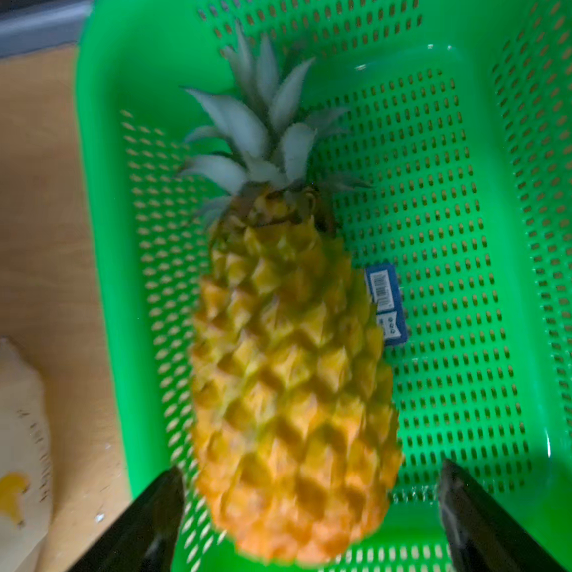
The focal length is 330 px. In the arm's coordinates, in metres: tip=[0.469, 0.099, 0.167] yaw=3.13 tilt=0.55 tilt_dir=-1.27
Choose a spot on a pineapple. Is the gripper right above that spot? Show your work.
Pineapple: at (294, 426)
Going straight down, the gripper lands at: (325, 432)
Error right in the picture ≈ -0.012 m
Error up in the picture ≈ 0.002 m
Picture right, in the arm's axes = (cos(yaw), sin(yaw)) = (cos(3.13), sin(3.13)) = (-1.000, 0.012)
Picture up, in the arm's axes = (-sin(yaw), cos(yaw)) = (-0.012, -1.000)
Move = error right × picture right + error up × picture up = -0.012 × (-1.000, 0.012) + 0.002 × (-0.012, -1.000) = (0.012, -0.002) m
Goal = tip + move = (0.469, 0.099) + (0.012, -0.002) = (0.481, 0.097) m
Distance to move = √(0.012² + (-0.002)²) = 0.012 m
Lined up (within 0.02 m)? 0.012 < 0.02, so yes
